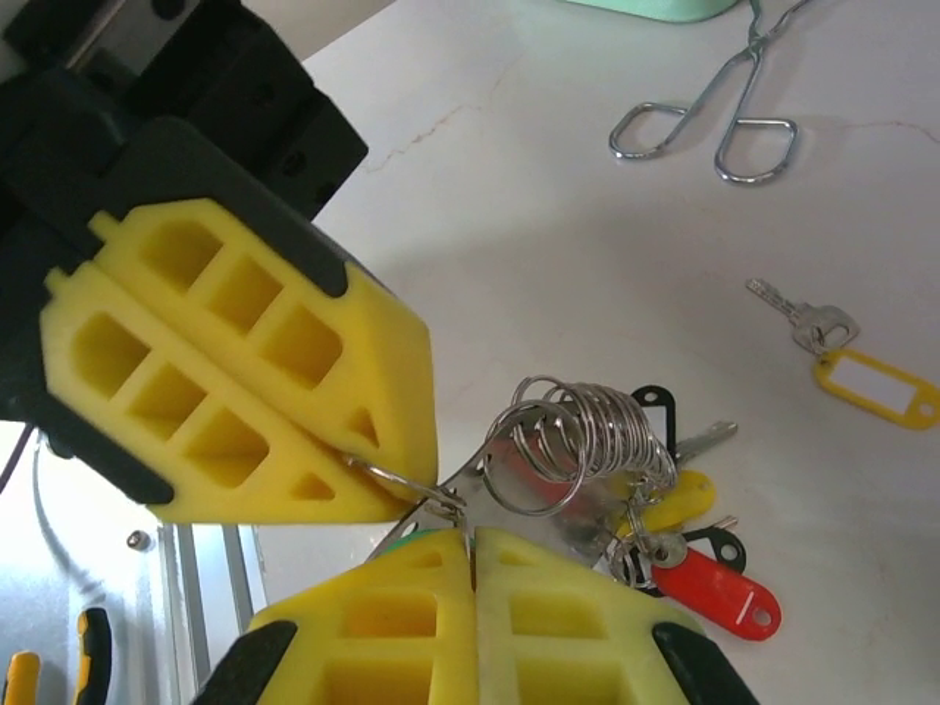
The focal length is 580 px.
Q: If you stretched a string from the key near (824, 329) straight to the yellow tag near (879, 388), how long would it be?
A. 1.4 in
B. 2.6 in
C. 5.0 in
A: A
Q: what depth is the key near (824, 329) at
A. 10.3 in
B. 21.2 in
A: A
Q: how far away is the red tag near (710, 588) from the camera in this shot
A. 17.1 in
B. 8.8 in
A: B
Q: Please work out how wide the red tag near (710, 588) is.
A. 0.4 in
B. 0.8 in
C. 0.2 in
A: B
